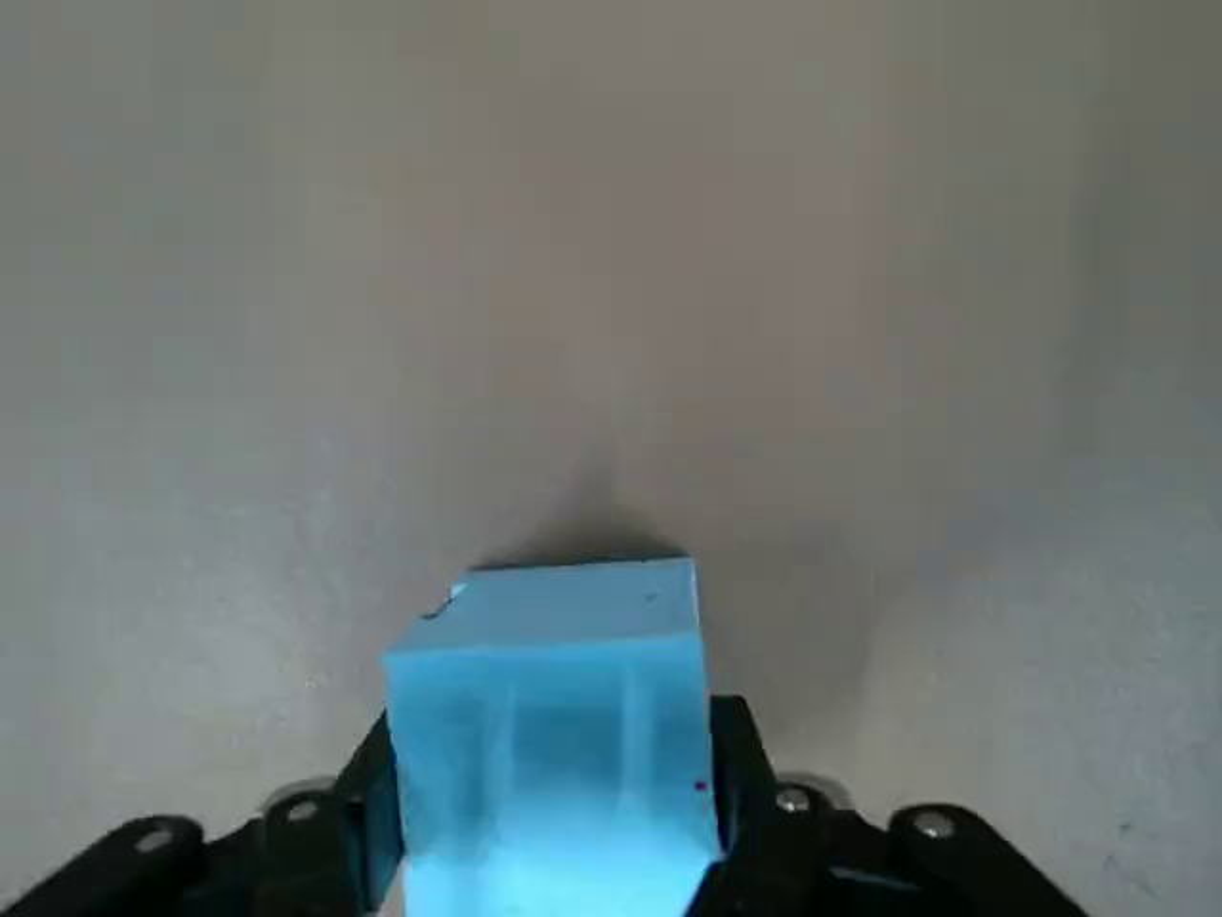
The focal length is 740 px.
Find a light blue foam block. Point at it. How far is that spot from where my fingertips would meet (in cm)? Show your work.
Where the fingertips would meet: at (573, 721), depth ~ 15.6 cm
Light blue foam block: at (548, 702), depth ~ 12.7 cm
Ahead = object depth - fingertip depth = 12.7 - 15.6 = -2.9 cm
Right of the fingertips ~ -0.3 cm
Down from the fingertips ~ -1.3 cm
Straight-line distance = sqrt(ahead**2 + right**2 + down**2) = sqrt((-2.9)**2 + (-0.3)**2 + (-1.3)**2) = 3.2 cm
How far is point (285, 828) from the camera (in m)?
0.10
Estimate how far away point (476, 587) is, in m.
0.17
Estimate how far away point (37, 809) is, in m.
0.20
